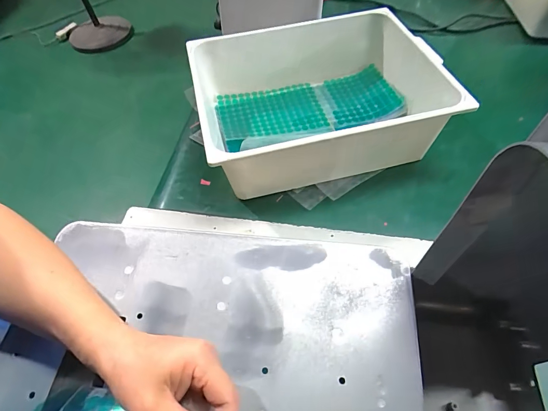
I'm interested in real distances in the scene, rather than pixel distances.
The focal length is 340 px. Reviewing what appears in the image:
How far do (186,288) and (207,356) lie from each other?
0.096m

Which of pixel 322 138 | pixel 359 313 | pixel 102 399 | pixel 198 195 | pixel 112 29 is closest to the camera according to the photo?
pixel 102 399

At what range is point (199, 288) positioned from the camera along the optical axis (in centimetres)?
30.5

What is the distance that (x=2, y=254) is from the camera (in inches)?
9.91

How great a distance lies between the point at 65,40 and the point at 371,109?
2.438m

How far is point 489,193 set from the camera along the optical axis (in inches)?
7.80

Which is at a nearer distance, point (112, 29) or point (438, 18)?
point (438, 18)

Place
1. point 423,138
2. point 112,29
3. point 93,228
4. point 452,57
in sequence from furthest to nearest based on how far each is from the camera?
point 112,29
point 452,57
point 423,138
point 93,228

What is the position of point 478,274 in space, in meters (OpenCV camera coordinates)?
(0.212, 0.072, 0.350)

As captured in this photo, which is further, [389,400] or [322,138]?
[322,138]

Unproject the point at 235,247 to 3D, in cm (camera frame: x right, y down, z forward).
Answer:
(-3.7, 4.0, 32.4)

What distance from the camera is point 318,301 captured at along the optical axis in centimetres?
29.5

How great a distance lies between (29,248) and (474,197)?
320 millimetres

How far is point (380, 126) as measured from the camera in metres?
0.425

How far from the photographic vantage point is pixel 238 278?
308 mm

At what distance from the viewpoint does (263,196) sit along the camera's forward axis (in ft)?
1.681

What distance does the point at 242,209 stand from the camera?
1.655 ft

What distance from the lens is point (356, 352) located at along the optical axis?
0.271 meters

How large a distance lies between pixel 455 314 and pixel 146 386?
1.179ft

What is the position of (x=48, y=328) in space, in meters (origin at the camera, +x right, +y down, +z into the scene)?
(-0.165, 0.090, 0.247)

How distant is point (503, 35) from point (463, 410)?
86.0 centimetres

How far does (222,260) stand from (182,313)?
0.190 feet

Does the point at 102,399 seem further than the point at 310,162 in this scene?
No
